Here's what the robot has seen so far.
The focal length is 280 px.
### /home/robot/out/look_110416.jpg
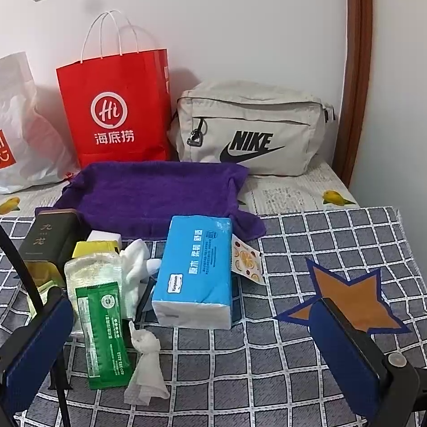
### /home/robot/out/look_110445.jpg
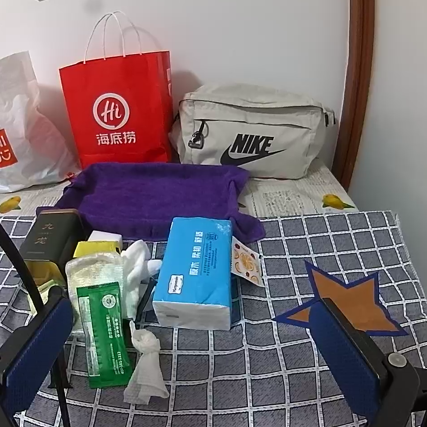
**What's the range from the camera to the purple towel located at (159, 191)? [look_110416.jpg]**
That's 56.1 centimeters.

